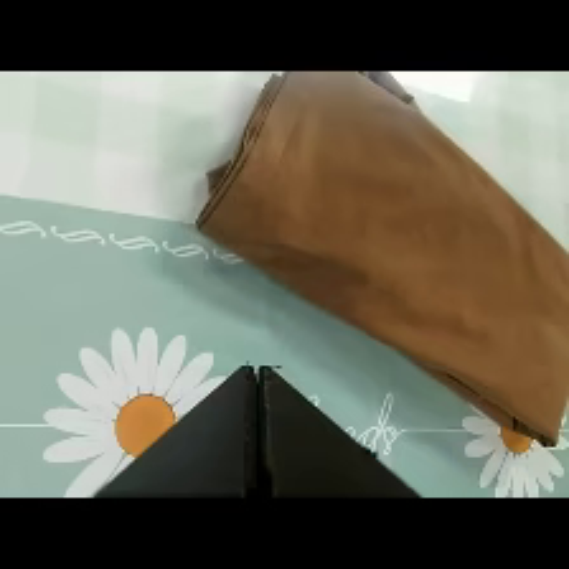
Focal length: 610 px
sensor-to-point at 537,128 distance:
56.7 centimetres
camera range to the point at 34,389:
34.0 centimetres
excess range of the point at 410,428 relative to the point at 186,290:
5.9 centimetres
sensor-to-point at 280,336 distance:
41.5 centimetres
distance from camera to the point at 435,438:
45.8 centimetres
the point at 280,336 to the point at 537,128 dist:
33.9 centimetres
